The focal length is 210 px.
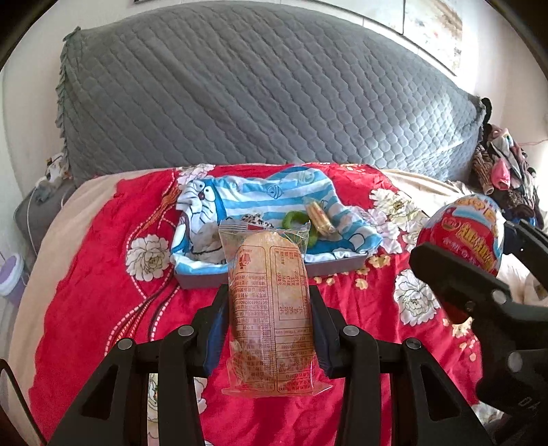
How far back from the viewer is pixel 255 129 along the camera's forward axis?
0.61 metres

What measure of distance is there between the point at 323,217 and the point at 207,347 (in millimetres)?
323

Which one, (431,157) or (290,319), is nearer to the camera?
(290,319)

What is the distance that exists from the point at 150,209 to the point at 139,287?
0.626 ft

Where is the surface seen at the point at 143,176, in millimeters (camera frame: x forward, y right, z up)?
(492, -356, 132)

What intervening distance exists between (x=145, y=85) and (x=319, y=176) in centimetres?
56.6

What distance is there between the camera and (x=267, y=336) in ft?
0.27

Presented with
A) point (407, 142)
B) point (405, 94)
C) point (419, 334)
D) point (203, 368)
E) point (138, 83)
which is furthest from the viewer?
point (407, 142)

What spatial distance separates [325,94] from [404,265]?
22.13 inches

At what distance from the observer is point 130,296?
0.25 meters

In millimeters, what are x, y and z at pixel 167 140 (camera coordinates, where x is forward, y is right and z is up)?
(554, -323, 255)

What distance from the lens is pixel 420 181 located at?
0.68 metres

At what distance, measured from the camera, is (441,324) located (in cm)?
23.1

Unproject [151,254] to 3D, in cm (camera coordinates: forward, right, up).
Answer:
(31.8, -21.1, -5.2)

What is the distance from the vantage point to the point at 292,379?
7.5cm

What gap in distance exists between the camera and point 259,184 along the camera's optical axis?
1.479 ft

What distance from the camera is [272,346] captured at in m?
0.08

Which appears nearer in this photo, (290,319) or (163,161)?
(290,319)

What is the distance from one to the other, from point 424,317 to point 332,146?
60.2 centimetres

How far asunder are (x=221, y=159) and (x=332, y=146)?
0.38 m

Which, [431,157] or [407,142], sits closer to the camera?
[407,142]

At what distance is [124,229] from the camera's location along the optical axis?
33.7 cm

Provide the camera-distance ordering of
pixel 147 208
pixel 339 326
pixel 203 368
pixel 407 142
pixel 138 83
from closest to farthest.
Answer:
pixel 203 368 < pixel 339 326 < pixel 147 208 < pixel 138 83 < pixel 407 142
